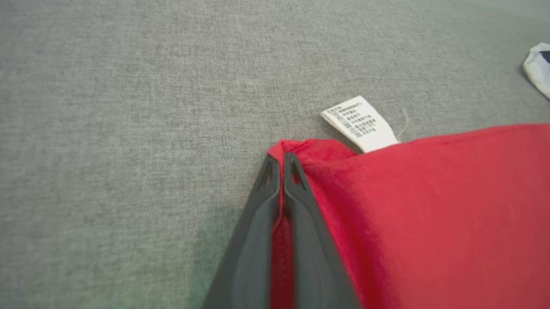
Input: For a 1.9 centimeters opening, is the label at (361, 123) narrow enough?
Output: No.
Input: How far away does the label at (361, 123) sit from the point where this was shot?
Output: Around 10.2 centimeters.
